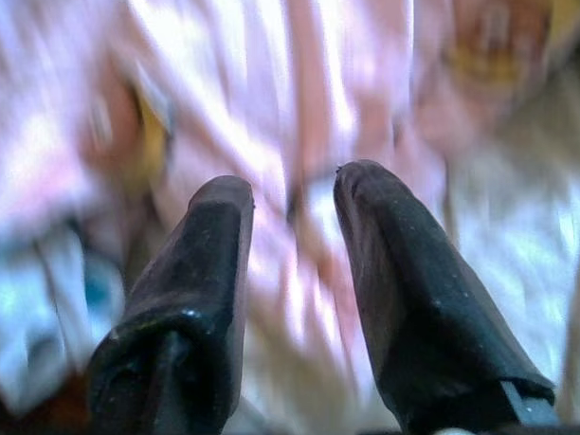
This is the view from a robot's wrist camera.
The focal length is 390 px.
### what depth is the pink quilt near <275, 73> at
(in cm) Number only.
21.6

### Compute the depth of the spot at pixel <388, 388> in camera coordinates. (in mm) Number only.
69

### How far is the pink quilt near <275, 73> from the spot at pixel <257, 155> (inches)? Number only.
1.9

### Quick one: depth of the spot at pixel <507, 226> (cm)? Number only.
27.2

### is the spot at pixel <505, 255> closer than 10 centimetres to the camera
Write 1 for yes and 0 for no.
0

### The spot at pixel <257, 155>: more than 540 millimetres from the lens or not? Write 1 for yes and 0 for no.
0

